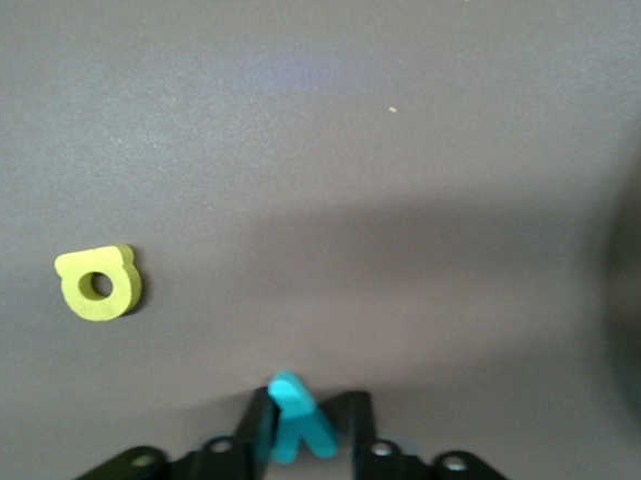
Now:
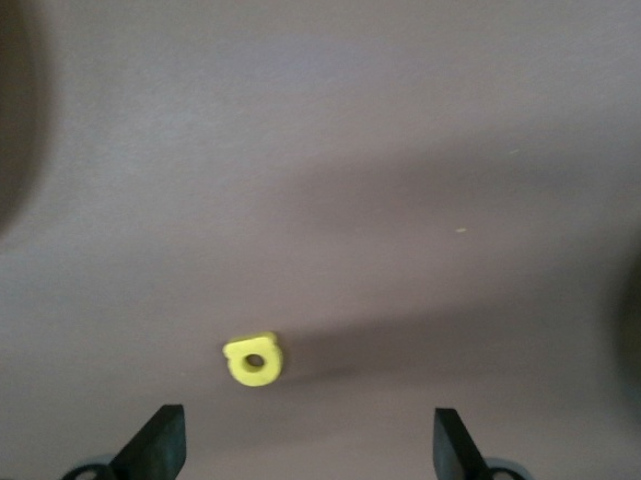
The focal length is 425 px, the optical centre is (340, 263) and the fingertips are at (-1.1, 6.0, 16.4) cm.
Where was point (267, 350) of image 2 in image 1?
[115, 267]
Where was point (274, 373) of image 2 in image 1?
[123, 303]
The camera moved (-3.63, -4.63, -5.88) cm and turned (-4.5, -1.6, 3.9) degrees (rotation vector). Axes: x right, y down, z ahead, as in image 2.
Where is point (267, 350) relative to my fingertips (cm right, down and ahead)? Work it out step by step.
In image 1: (115, 267)
Lens distortion: small
With the camera's turn undone = (115, 267) rotated by (4.5, 1.6, -3.9) degrees = (129, 248)
Disparity in x = 129 − 267 = -138 px
Pixels from centre = 129 − 340 = -211 px
Depth = (focal length × move right − pixels from centre × move ahead) ÷ disparity = (425 × (-3.63) − (-211) × (-5.88)) ÷ (-138) = (-1542.75 − 1240.68) ÷ (-138) = -2783.43 ÷ (-138) = 20.2 cm
Right of the camera = (x − centre x) × depth ÷ focal length = (267 − 340) × 20.2 ÷ 425 = -3.5 cm
Down from the camera = (y − centre y) × depth ÷ focal length = (350 − 263) × 20.2 ÷ 425 = 4.1 cm
Offset = (right, down, depth) − fingertips = (-3.5, 4.1, 20.2) − (-1.1, 6.0, 16.4) = (-2.4, -1.9, 3.8) cm
If I closed now, would that point be between the fingertips? no
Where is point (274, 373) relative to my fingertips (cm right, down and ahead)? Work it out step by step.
In image 1: (123, 303)
Lens distortion: small
With the camera's turn undone = (123, 303) rotated by (4.5, 1.6, -3.9) degrees = (141, 283)
Disparity in x = 141 − 274 = -133 px
Pixels from centre = 141 − 340 = -199 px
Depth = (focal length × move right − pixels from centre × move ahead) ÷ disparity = (425 × (-3.63) − (-199) × (-5.88)) ÷ (-133) = (-1542.75 − 1170.12) ÷ (-133) = -2712.87 ÷ (-133) = 20.4 cm
Right of the camera = (x − centre x) × depth ÷ focal length = (274 − 340) × 20.4 ÷ 425 = -3.2 cm
Down from the camera = (y − centre y) × depth ÷ focal length = (373 − 263) × 20.4 ÷ 425 = 5.3 cm
Offset = (right, down, depth) − fingertips = (-3.2, 5.3, 20.4) − (-1.1, 6.0, 16.4) = (-2.1, -0.7, 4.0) cm
If I closed now, would that point be between the fingertips? no
